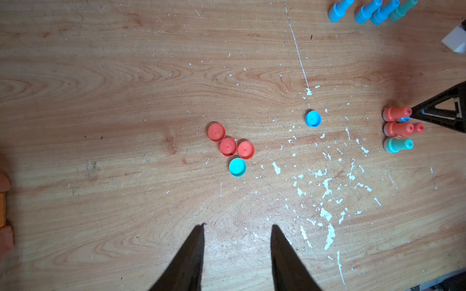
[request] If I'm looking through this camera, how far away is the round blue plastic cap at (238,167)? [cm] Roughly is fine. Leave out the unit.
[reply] 25
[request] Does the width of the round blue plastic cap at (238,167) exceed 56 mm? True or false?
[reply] false
